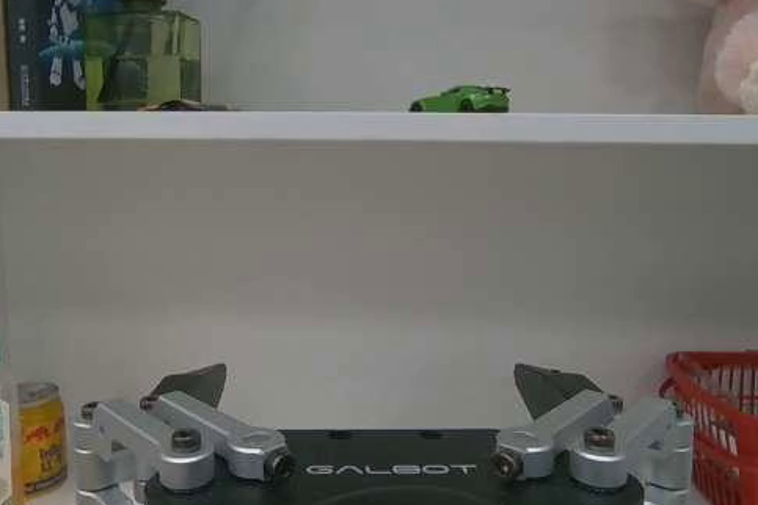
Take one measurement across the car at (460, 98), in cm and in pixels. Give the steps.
Real span ~ 6.9 cm
Endpoints: (421, 98), (509, 98)
Apparent span = 509 - 421 = 88 px
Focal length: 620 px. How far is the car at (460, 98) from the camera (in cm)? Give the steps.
Distance = focal length * real span / apparent span = 620 * 6.9 / 88 = 48.6 cm
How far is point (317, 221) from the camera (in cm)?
66.2
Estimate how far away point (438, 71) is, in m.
0.630
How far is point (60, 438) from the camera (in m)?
0.587
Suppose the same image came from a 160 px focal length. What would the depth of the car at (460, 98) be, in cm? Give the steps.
Distance = focal length * real span / apparent span = 160 * 6.9 / 88 = 12.5 cm
